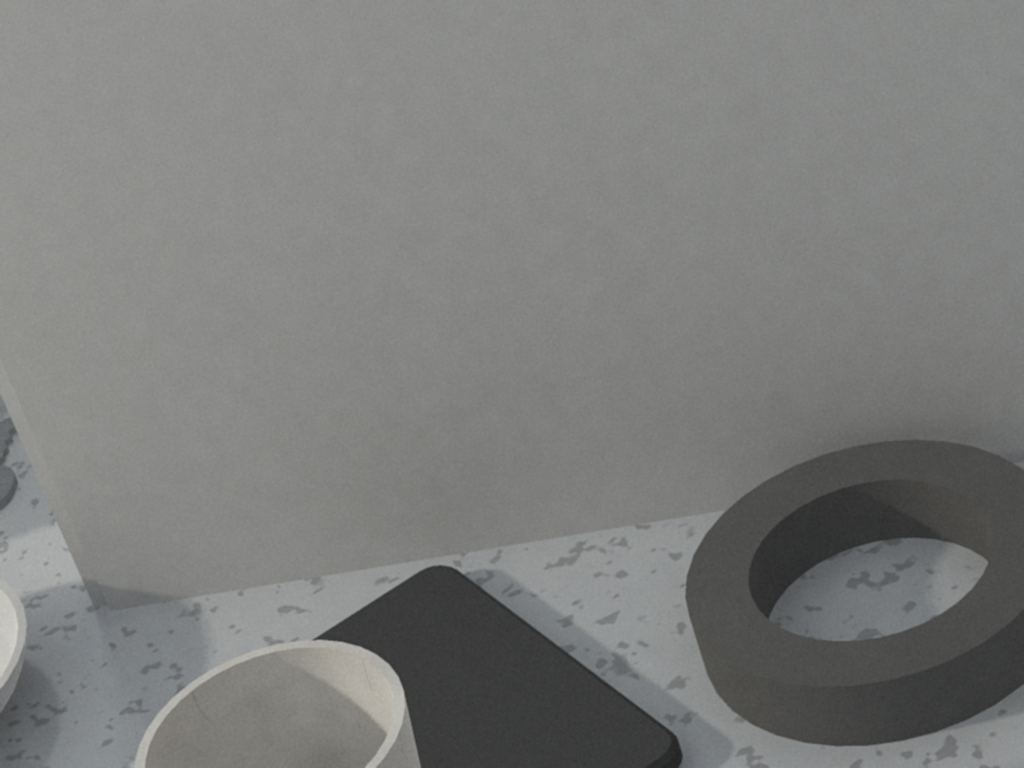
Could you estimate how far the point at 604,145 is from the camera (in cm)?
104.1

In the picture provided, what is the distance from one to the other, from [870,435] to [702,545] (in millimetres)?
71

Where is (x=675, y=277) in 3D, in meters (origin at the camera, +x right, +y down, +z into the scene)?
(0.051, -0.033, 1.068)

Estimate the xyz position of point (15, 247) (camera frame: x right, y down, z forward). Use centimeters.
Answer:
(-15.7, -4.3, 108.1)

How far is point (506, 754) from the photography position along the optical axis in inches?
40.90

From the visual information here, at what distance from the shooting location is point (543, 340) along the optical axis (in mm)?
1086

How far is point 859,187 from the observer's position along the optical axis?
1043 mm

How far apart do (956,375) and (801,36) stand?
0.438ft

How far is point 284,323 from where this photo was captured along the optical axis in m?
1.090

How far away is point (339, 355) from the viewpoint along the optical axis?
1096mm

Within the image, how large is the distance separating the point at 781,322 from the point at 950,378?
5.8cm

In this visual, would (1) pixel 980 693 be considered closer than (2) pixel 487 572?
Yes

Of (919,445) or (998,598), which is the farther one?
(919,445)

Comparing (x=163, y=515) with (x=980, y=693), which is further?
(x=163, y=515)

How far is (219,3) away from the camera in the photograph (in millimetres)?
1022

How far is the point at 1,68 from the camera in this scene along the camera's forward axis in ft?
3.417

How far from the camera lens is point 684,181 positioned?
104.7cm

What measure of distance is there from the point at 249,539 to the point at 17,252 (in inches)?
5.20

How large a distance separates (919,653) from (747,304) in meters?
0.134

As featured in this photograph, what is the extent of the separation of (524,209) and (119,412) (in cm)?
15.8

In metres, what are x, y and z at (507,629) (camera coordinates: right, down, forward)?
(-0.001, 0.078, 1.088)
